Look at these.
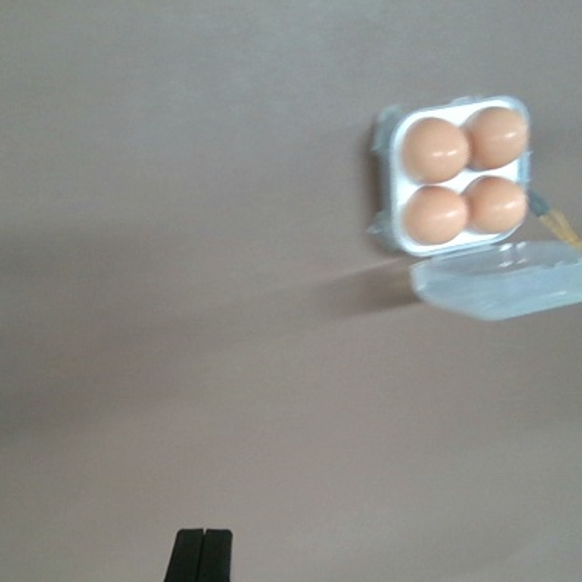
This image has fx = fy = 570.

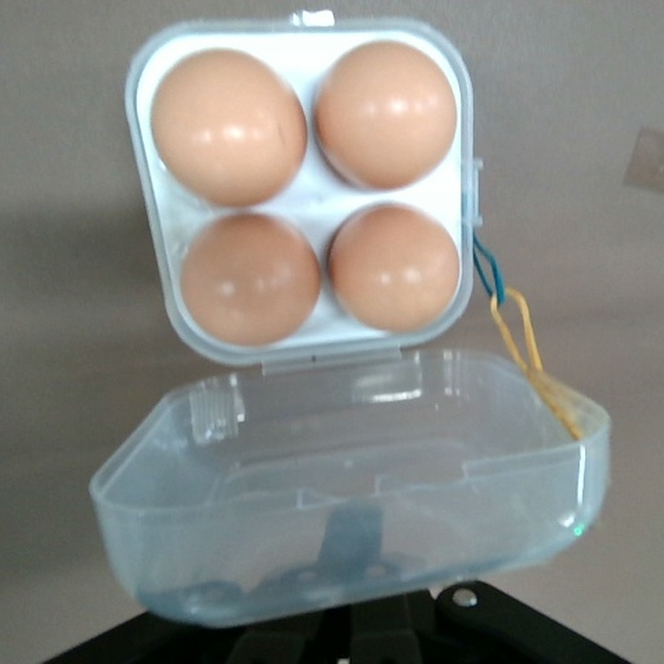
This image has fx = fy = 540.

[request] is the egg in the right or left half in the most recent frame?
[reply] left
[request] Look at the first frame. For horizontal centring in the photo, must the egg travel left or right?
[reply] left
